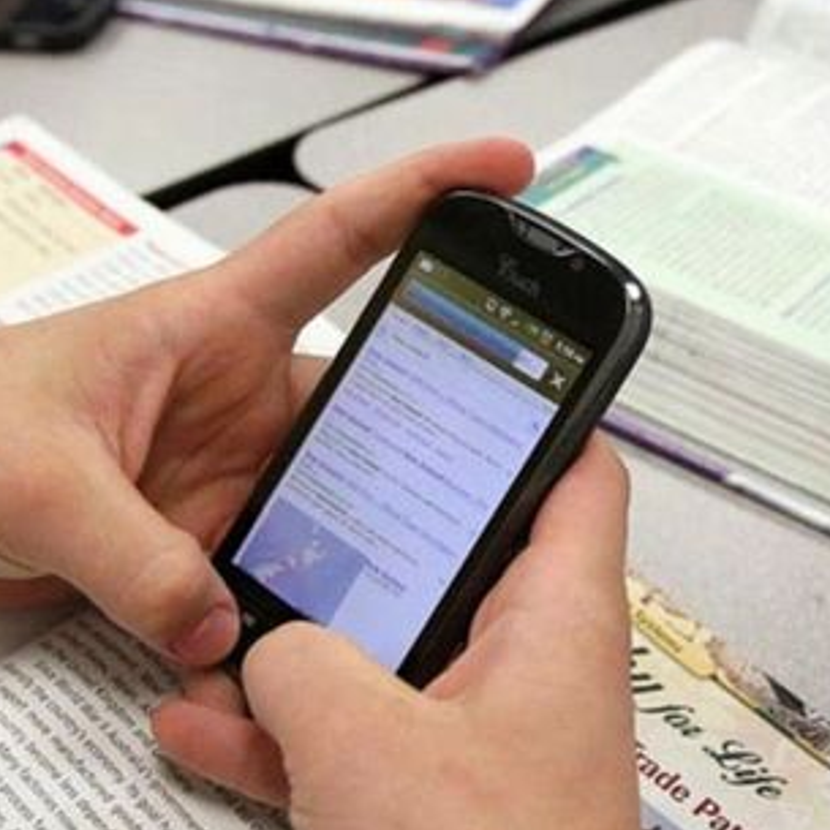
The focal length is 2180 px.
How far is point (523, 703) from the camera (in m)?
0.440
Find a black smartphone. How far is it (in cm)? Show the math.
Location: (436, 434)
Edge pixels: (235, 657), (567, 232)
Apparent size = sqrt((567 - 235)^2 + (657 - 232)^2) = 539 px
Actual size ≈ 12.2 cm
Depth = focal length * actual size / apparent size = 2180 * 12.2 / 539 = 49.3 cm
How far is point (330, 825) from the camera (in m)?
0.427
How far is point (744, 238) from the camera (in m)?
0.658
